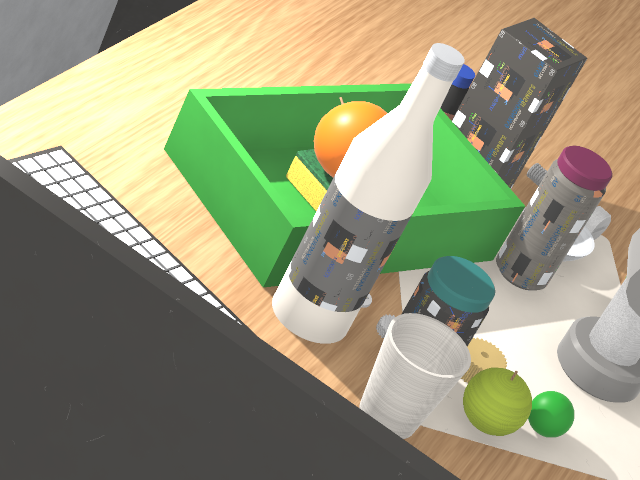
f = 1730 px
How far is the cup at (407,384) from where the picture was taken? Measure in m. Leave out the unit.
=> 1.46
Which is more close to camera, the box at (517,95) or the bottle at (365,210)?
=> bottle
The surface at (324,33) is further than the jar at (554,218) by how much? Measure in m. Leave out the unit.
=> 0.31
